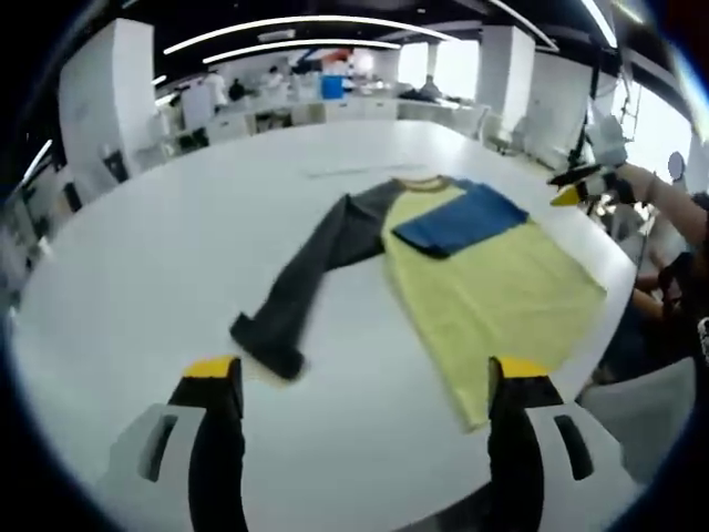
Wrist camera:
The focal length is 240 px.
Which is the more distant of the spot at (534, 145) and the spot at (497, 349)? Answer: The spot at (534, 145)
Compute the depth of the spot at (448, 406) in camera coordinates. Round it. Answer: 7 in
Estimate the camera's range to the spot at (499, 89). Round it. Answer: 115 in
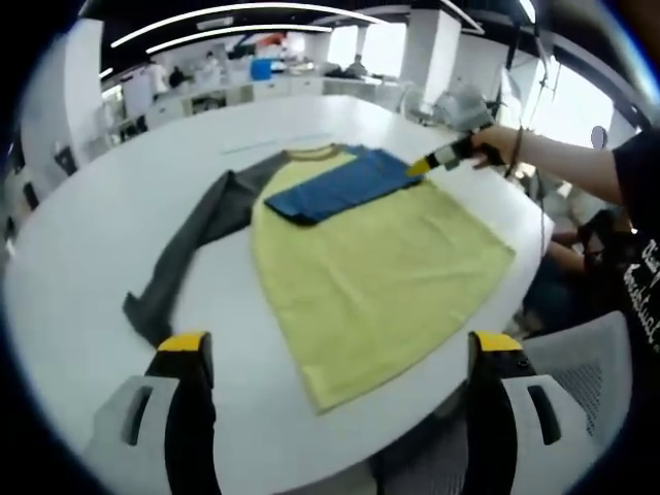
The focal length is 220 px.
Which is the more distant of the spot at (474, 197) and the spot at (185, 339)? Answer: The spot at (474, 197)
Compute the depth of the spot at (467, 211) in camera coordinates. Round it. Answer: 14 in
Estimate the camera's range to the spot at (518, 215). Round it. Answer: 15 in
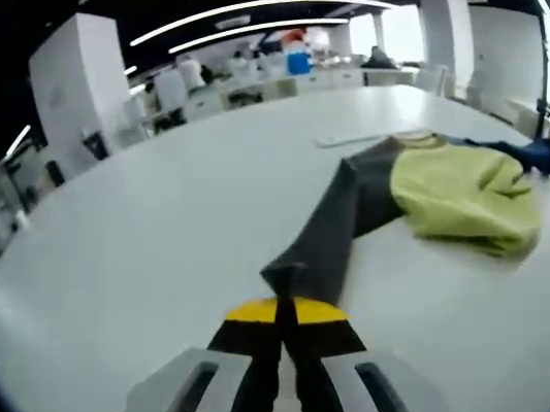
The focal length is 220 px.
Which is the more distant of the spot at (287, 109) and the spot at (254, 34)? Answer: The spot at (254, 34)
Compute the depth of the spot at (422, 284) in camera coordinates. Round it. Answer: 6 in
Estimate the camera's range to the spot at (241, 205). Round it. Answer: 11 in
